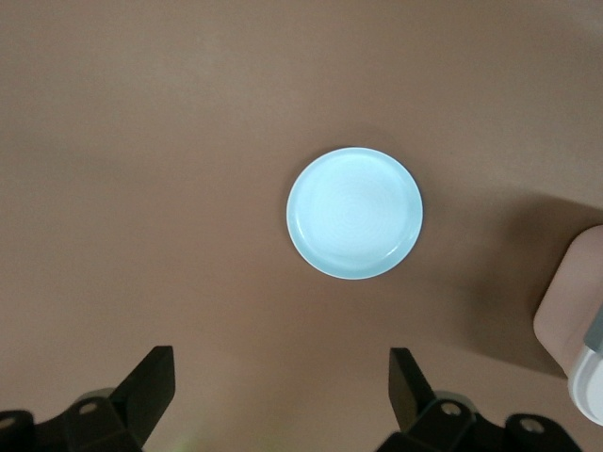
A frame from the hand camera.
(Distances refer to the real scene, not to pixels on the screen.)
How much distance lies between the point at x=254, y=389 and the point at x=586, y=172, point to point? 58.8 cm
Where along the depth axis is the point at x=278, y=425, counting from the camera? 62.1 cm
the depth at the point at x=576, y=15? 44.4 cm
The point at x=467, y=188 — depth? 50.3 cm
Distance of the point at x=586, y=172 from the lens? 48.7 cm
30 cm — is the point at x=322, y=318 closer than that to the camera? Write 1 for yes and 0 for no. 0
